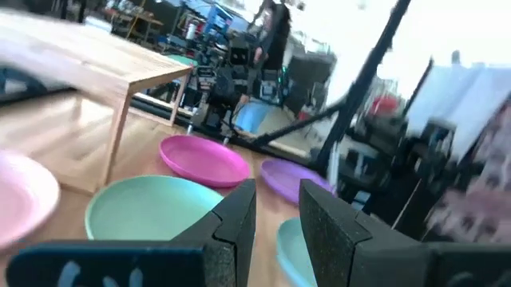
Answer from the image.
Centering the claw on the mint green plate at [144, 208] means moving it 17.2 centimeters left and 15.5 centimeters down.
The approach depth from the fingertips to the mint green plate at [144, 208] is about 21.9 centimeters.
